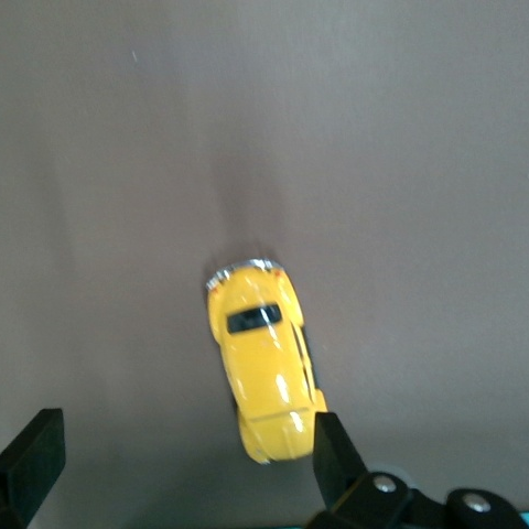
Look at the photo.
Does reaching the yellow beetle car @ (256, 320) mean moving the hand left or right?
right
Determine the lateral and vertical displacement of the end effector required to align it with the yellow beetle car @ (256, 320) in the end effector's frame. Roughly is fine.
right 0.03 m, up 0.03 m
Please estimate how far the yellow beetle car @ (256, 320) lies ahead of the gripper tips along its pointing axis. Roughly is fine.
0.04 m
